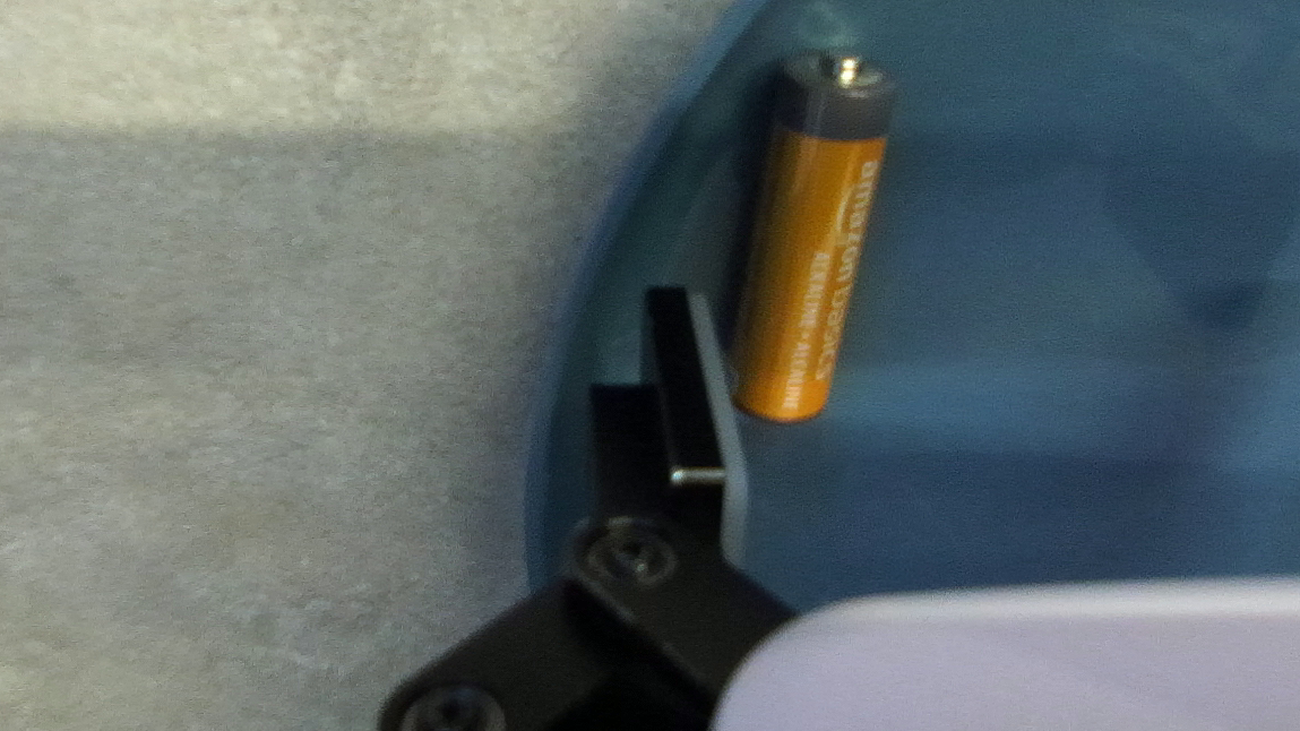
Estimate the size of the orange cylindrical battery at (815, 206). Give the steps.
Actual span ≈ 4.9 cm
Endpoints: (777, 420), (843, 52)
Apparent span = √((843 − 777)² + (420 − 52)²) = 374 px
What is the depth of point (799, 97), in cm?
14.2
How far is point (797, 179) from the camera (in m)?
0.144
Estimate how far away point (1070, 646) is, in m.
0.077
